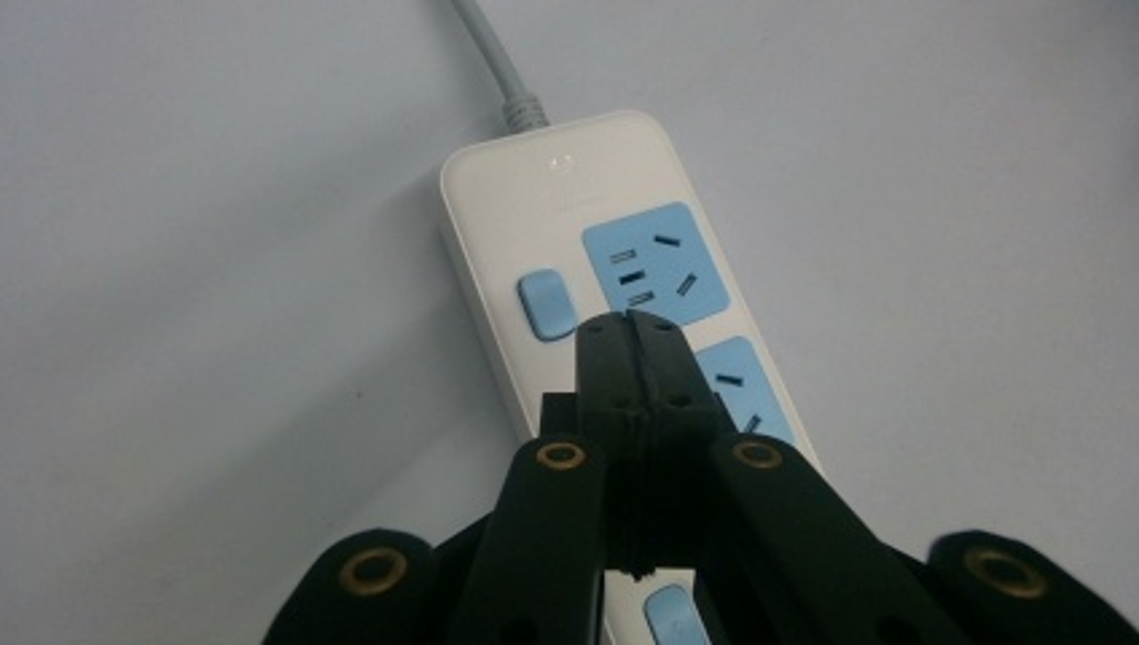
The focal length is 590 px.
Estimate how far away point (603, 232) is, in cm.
16.2
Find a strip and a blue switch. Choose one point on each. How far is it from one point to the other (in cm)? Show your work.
Strip: at (578, 189), depth ≈ 16.5 cm
Blue switch: at (546, 302), depth ≈ 15.4 cm
Gap in the image plane ≈ 3.3 cm
Depth gap = 16.5 - 15.4 = 1.1 cm
Distance = sqrt(gap in the image plane^2 + depth gap^2) = sqrt(3.3^2 + 1.1^2) = 3.5 cm
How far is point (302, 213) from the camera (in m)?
0.175
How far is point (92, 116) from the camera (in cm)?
17.0
